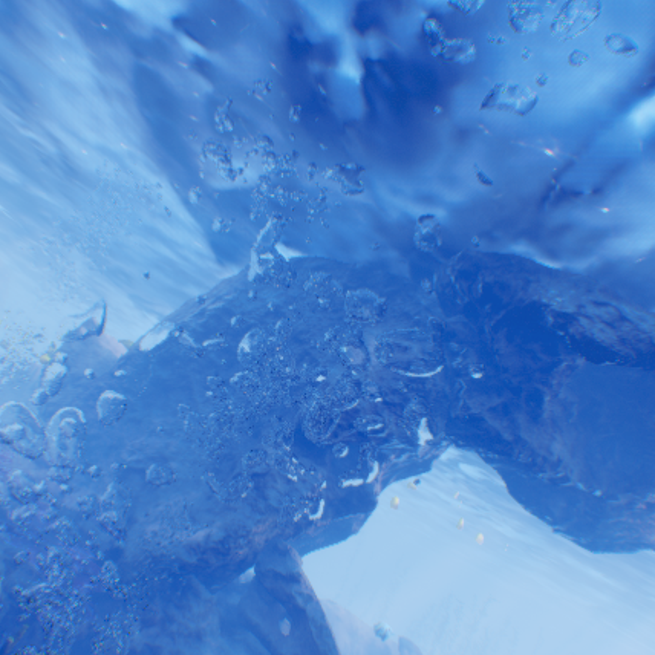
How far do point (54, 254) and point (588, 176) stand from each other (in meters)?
30.6

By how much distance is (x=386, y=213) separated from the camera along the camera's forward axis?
11.0m

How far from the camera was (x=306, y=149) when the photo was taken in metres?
10.5

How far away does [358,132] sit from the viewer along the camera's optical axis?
370 inches

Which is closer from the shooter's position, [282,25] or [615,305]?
[282,25]

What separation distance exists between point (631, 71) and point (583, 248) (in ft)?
10.6

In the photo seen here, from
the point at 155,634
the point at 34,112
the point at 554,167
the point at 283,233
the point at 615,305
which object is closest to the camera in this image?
the point at 554,167

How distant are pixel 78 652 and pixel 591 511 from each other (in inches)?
499

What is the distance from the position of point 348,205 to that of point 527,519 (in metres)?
25.4

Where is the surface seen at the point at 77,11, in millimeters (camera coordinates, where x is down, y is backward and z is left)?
(-6186, -10281, 5020)

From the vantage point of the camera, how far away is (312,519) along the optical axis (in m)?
12.6

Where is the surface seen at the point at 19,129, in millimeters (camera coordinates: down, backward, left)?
(-6470, -16512, 10289)

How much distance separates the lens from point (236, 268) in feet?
57.9

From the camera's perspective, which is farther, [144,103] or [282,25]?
[144,103]

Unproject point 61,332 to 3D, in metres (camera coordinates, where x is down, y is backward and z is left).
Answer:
(1.10, -76.77, 43.15)

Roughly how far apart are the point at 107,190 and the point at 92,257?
10322 millimetres

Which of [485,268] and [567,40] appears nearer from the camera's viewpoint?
[567,40]

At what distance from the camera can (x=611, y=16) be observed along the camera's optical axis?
242 inches

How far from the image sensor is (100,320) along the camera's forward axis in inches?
1755

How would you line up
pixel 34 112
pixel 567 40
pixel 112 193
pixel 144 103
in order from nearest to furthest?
pixel 567 40, pixel 144 103, pixel 34 112, pixel 112 193

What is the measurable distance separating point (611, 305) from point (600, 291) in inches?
14.1

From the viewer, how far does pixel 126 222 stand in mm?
19094

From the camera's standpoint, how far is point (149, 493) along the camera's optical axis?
12671 millimetres
